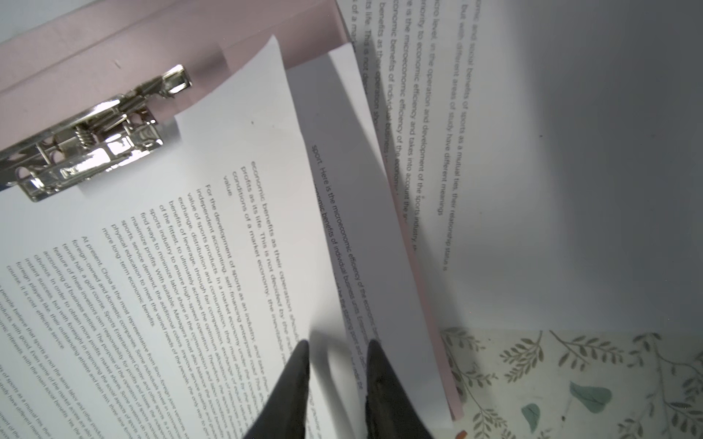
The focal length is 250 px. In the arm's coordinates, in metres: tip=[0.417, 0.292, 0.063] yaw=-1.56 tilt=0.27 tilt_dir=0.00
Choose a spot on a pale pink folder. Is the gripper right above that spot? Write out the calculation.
Pale pink folder: pixel (79, 60)
Going straight down, the gripper lands at: (336, 291)
Error right in the picture ≈ -0.117 m
Error up in the picture ≈ 0.111 m
Picture right, in the arm's axes = (cos(yaw), sin(yaw)) = (cos(-1.56), sin(-1.56)) = (0.011, -1.000)
Picture up, in the arm's axes = (-sin(yaw), cos(yaw)) = (1.000, 0.011)
Move = error right × picture right + error up × picture up = -0.117 × (0.011, -1.000) + 0.111 × (1.000, 0.011) = (0.110, 0.118) m
Goal = tip + move = (0.417, 0.292) + (0.110, 0.118) = (0.527, 0.410) m
Length of the move = √(0.110² + 0.118²) = 0.161 m
Lined up (within 0.02 m)? 0.161 ≥ 0.02, so no
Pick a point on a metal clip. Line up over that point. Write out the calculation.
Metal clip: pixel (108, 136)
Going straight down, the gripper lands at: (336, 291)
Error right in the picture ≈ -0.110 m
Error up in the picture ≈ 0.079 m
Picture right, in the arm's axes = (cos(yaw), sin(yaw)) = (cos(-1.56), sin(-1.56)) = (0.011, -1.000)
Picture up, in the arm's axes = (-sin(yaw), cos(yaw)) = (1.000, 0.011)
Move = error right × picture right + error up × picture up = -0.110 × (0.011, -1.000) + 0.079 × (1.000, 0.011) = (0.078, 0.111) m
Goal = tip + move = (0.417, 0.292) + (0.078, 0.111) = (0.495, 0.403) m
Length of the move = √(0.078² + 0.111²) = 0.136 m
Lined up before moving (within 0.02 m)? 0.136 ≥ 0.02, so no
